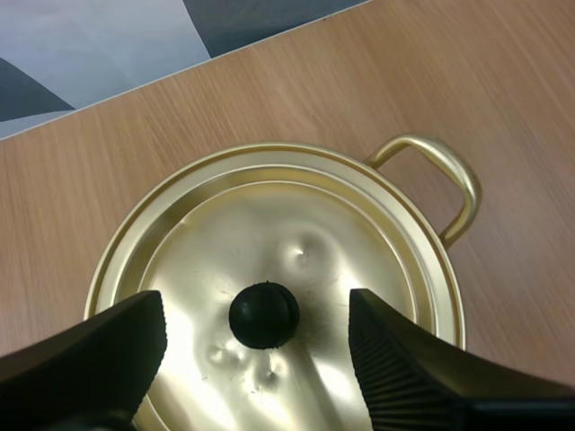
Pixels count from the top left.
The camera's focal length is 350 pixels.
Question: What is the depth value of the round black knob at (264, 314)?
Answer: Around 13.0 cm

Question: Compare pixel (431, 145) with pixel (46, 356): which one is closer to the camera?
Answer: Pixel (46, 356)

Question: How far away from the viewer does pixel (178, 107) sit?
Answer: Around 26.7 cm

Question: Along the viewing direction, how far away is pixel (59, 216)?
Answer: Around 25.2 cm

